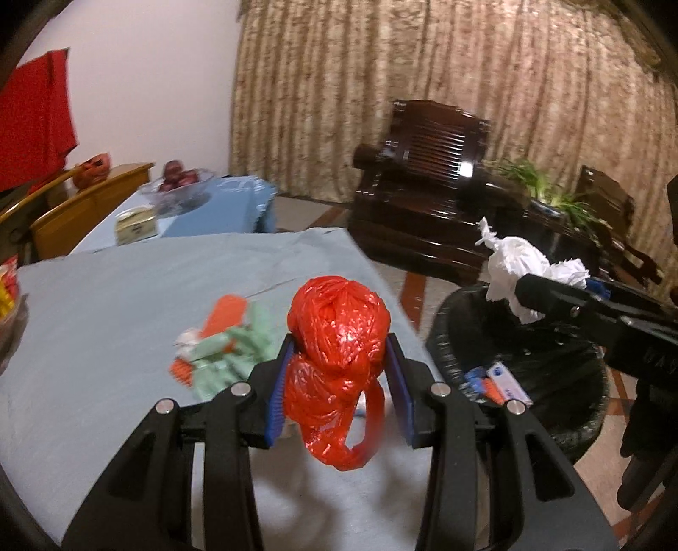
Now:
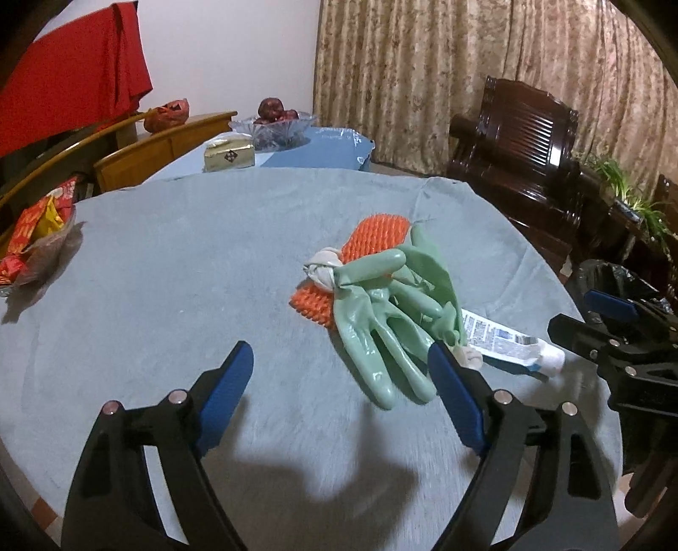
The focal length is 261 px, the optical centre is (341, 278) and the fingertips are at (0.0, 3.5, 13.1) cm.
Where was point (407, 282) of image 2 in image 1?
[241, 352]
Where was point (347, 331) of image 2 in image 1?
[198, 393]
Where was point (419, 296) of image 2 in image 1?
[241, 366]
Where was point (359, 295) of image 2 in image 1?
[204, 367]
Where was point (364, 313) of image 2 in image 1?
[208, 380]
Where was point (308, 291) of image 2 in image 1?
[180, 362]
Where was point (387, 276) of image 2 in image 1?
[225, 351]
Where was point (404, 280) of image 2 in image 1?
[239, 351]
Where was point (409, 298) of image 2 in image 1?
[235, 368]
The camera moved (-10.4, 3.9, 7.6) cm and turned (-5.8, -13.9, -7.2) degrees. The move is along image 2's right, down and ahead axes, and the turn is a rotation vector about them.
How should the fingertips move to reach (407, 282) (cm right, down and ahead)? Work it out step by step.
Same point in image 1: (241, 352)
Lens distortion: too large to triangulate
Depth ≈ 19.6 cm
Right of the camera = (x − centre x) × depth ÷ focal length = (407 − 341) × 19.6 ÷ 261 = 5.0 cm
Down from the camera = (y − centre y) × depth ÷ focal length = (282 − 278) × 19.6 ÷ 261 = 0.3 cm
Offset = (right, down, depth) − fingertips = (5.0, 0.3, 19.6) − (0.0, 3.5, 13.1) = (5.0, -3.2, 6.5) cm
Between the fingers? no
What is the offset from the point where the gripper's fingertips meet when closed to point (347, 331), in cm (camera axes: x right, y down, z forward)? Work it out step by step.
Same point in image 1: (198, 393)
Lens distortion: too large to triangulate
Depth ≈ 18.6 cm
Right of the camera = (x − centre x) × depth ÷ focal length = (347 − 341) × 18.6 ÷ 261 = 0.4 cm
Down from the camera = (y − centre y) × depth ÷ focal length = (331 − 278) × 18.6 ÷ 261 = 3.8 cm
Offset = (right, down, depth) − fingertips = (0.4, 3.8, 18.6) − (0.0, 3.5, 13.1) = (0.4, 0.3, 5.5) cm
Between the fingers? no
